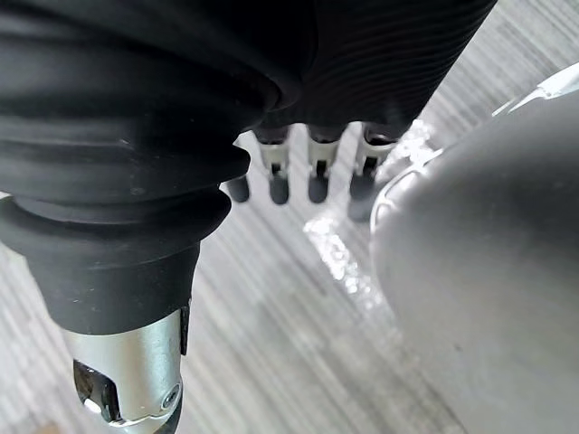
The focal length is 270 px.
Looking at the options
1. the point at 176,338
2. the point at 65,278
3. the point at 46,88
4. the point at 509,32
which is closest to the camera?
the point at 46,88

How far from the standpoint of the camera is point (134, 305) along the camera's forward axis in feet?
0.224

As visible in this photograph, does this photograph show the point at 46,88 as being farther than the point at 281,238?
No

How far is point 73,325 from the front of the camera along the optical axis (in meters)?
0.067

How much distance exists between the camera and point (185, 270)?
7.4 cm

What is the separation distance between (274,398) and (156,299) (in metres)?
0.649

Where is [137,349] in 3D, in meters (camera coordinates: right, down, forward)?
(-0.042, 0.035, 0.078)

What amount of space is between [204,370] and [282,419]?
21.1 centimetres

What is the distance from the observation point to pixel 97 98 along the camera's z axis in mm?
40

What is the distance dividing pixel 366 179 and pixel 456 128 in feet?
1.545

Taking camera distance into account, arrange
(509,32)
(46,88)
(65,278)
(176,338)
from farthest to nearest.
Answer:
(509,32) > (176,338) > (65,278) > (46,88)

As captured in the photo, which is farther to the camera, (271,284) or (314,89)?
(271,284)

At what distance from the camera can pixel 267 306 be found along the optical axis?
0.601 metres

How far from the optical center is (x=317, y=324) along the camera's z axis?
0.578 meters

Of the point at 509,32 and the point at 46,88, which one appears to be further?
the point at 509,32

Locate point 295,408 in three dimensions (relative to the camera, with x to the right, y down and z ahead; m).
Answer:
(0.025, 0.394, 0.600)

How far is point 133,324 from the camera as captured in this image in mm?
72

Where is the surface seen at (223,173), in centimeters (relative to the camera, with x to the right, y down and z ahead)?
(-1.3, -1.2, 6.0)

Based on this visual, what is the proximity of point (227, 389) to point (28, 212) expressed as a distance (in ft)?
2.299

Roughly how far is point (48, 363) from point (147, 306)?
1029 mm

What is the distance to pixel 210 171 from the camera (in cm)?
5.6

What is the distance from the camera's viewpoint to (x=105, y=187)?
0.154ft

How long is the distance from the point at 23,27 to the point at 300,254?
55.3 cm
